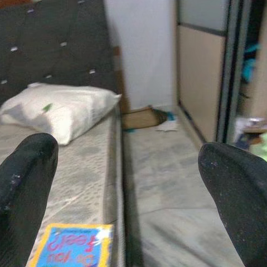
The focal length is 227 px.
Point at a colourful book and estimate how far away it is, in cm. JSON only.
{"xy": [75, 245], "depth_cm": 49.1}
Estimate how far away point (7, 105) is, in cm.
116.7
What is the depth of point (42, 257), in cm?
47.4
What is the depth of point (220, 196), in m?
0.088
